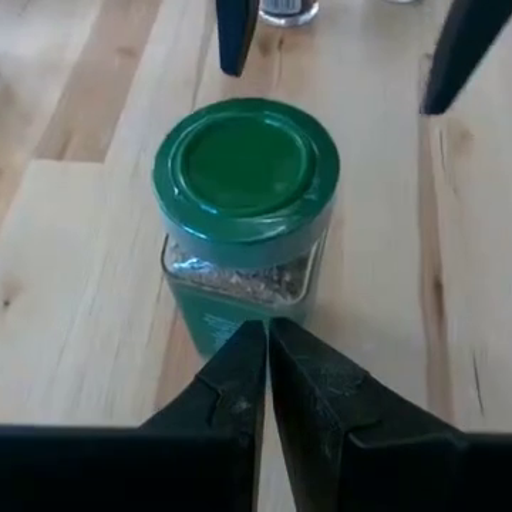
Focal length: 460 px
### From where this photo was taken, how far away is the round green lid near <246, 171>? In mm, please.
107 millimetres.

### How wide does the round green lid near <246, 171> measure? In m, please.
0.043 metres.

